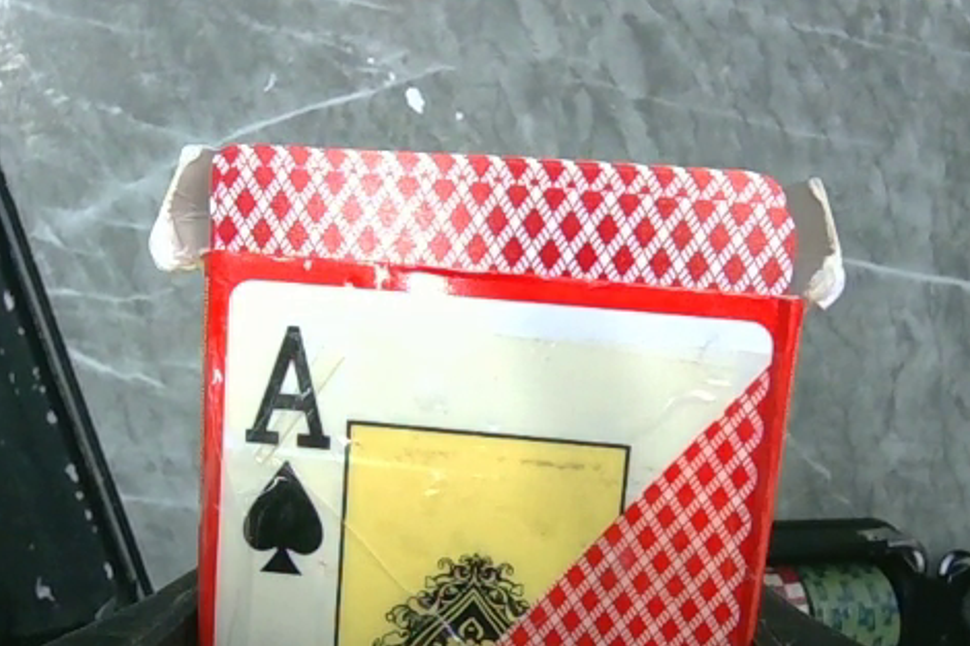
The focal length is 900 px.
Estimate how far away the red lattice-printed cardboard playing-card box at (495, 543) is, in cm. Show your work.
True span ≈ 6.3 cm
Edges: (201, 543), (764, 543)
Span in the image = 764 - 201 = 563 px
Distance = focal length × true span / span in the image = 900 × 6.3 / 563 = 10.1 cm
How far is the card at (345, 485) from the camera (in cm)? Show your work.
True span ≈ 4.5 cm
Edges: (210, 352), (500, 637)
Span in the image = √((500 - 210)² + (637 - 352)²) = 407 px
Distance = focal length × true span / span in the image = 900 × 4.5 / 407 = 10.0 cm
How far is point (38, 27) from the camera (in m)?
0.273
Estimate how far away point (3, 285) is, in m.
0.292
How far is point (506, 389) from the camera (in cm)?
9.8
